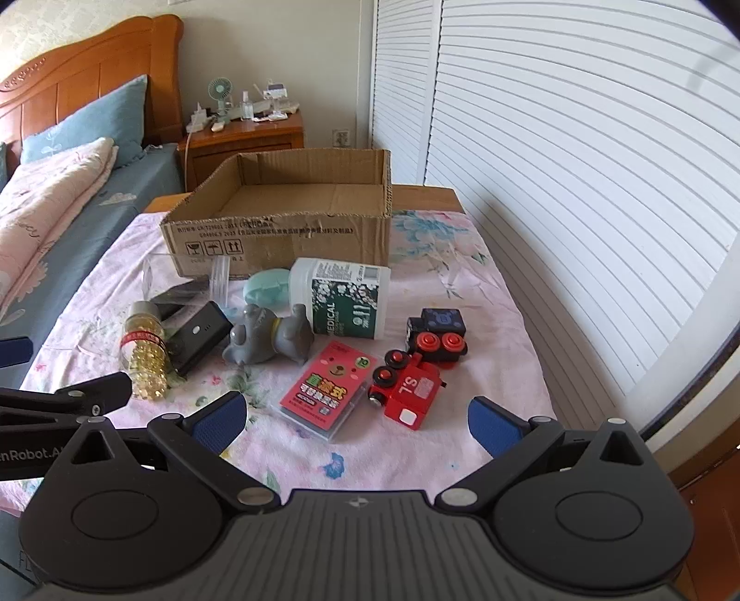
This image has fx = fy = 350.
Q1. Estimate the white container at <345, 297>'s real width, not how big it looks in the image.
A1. 0.081 m

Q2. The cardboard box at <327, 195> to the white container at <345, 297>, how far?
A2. 0.284 m

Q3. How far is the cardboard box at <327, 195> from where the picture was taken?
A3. 0.505 m

